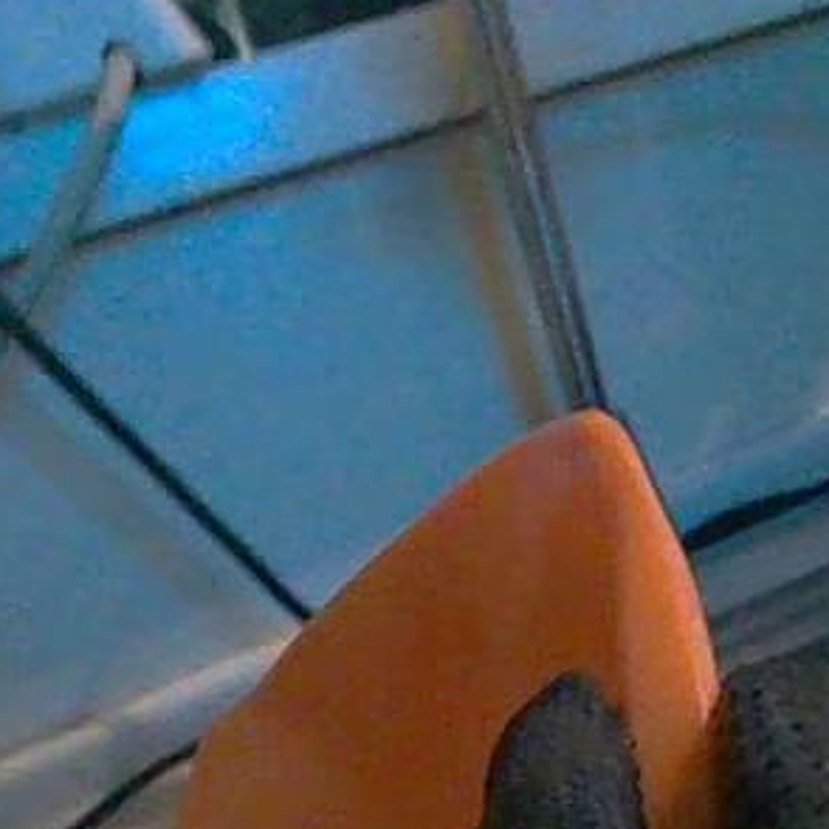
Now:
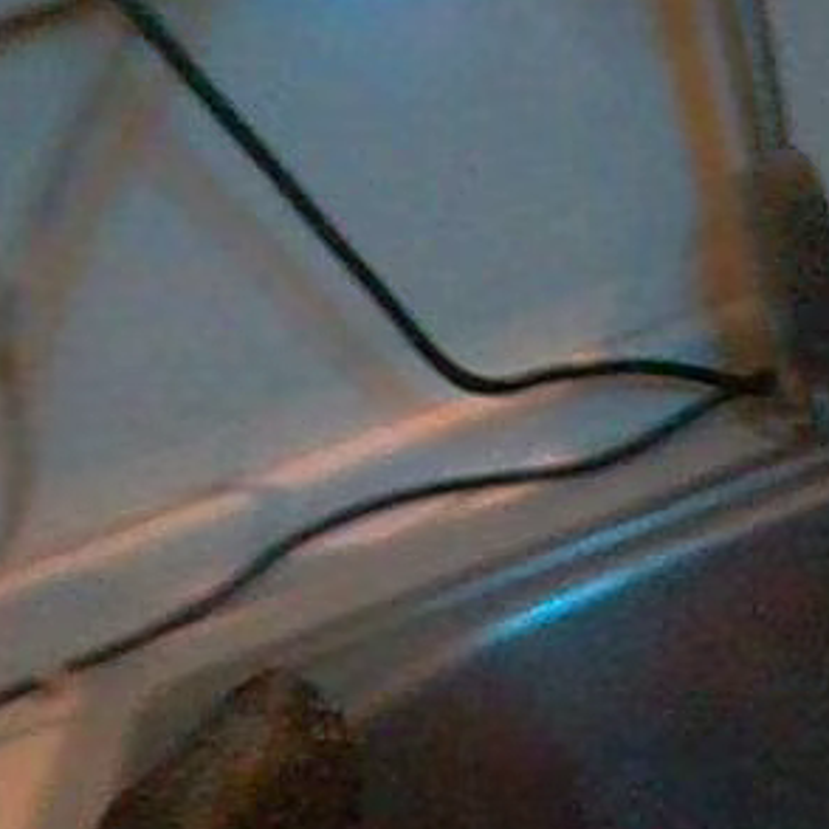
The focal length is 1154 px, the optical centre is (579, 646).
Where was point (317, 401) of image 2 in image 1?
[172, 639]
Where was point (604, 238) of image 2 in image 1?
[441, 479]
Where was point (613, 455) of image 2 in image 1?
hidden
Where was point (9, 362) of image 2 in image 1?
out of view
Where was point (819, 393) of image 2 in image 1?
hidden
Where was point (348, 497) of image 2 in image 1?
[205, 726]
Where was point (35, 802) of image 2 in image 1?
out of view
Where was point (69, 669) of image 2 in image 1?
out of view
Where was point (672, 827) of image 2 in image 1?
out of view
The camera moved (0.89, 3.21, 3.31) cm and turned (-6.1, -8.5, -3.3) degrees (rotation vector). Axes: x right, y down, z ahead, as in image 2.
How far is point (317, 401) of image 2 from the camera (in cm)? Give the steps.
Same point in image 1: (172, 639)
Lens distortion: small
Without the rotation = (172, 639) rotated by (6.1, 8.5, 3.3) degrees = (359, 500)
Shift in y = 500 - 401 = 99 px
Pixels from centre = 500 - 646 = -146 px
Depth = (focal length × move down - pixels from centre × move ahead) / shift = (1154 × 3.21 - (-146) × 3.31) / 99 = (3704.34 - (-483.26)) / 99 = 4187.6 / 99 = 42.3 cm
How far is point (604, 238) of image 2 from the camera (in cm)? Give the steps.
Same point in image 1: (441, 479)
Lens distortion: small
Without the rotation = (441, 479) rotated by (6.1, 8.5, 3.3) degrees = (625, 350)
Shift in y = 350 - 238 = 112 px
Pixels from centre = 350 - 646 = -296 px
Depth = (focal length × move down - pixels from centre × move ahead) / shift = (1154 × 3.21 - (-296) × 3.31) / 112 = (3704.34 - (-979.76)) / 112 = 4684.1 / 112 = 41.8 cm
